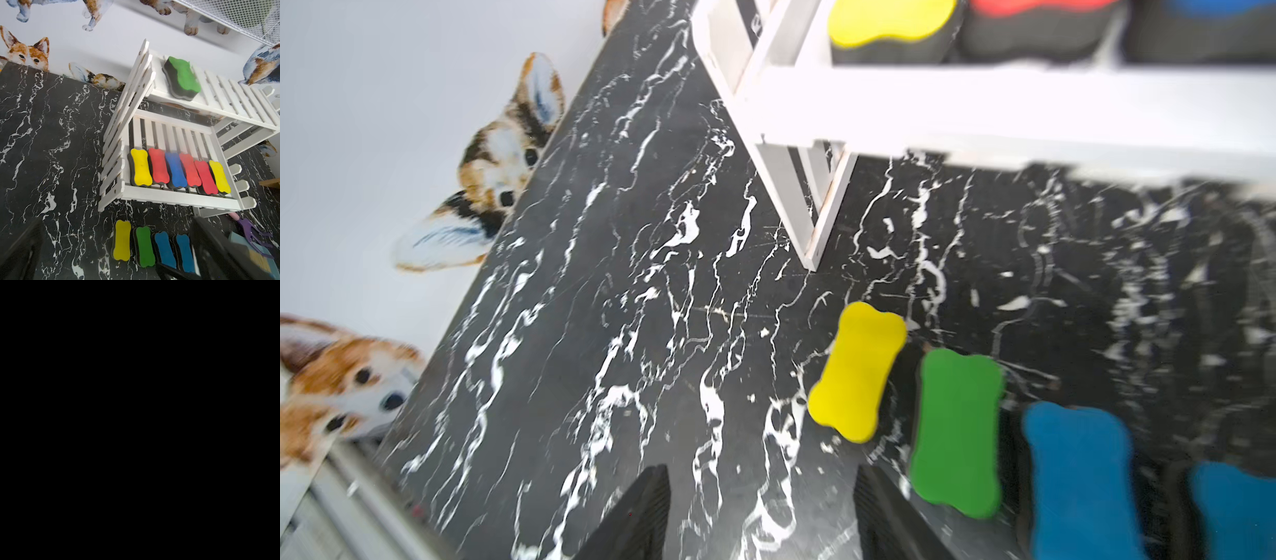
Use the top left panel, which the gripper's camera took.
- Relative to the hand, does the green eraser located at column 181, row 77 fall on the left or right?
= right
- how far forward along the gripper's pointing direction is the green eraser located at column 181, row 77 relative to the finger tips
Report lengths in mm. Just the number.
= 171
